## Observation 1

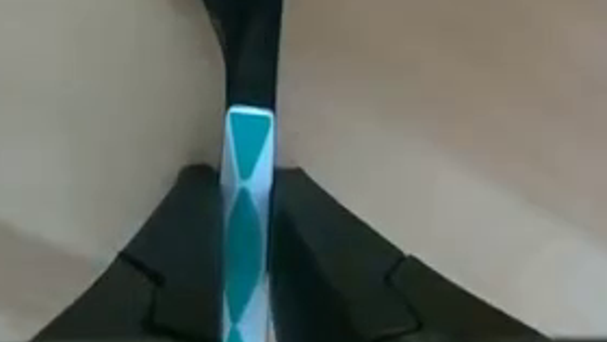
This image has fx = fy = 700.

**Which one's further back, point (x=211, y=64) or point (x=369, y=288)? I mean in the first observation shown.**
Probably point (x=211, y=64).

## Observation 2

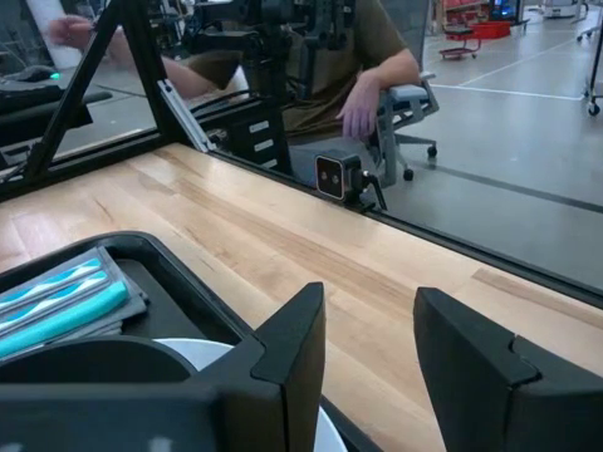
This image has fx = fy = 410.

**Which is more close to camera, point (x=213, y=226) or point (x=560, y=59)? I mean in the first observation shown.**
Going with point (x=213, y=226).

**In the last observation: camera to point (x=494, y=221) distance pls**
Maybe 1713 mm.

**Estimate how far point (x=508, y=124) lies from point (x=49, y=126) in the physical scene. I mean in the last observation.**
My estimate is 2756 mm.

